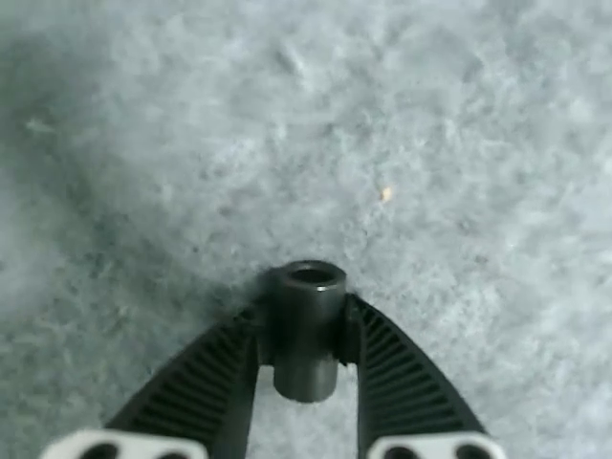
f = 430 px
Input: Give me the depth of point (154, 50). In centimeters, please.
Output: 9.1 centimeters
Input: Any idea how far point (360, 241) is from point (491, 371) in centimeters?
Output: 4.8 centimeters
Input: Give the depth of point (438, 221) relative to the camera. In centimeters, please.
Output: 9.7 centimeters
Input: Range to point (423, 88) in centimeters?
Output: 8.8 centimeters
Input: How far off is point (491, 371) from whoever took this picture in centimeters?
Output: 11.0 centimeters
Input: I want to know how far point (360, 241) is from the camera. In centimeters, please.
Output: 10.1 centimeters
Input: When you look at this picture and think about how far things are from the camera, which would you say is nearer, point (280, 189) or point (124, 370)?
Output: point (280, 189)
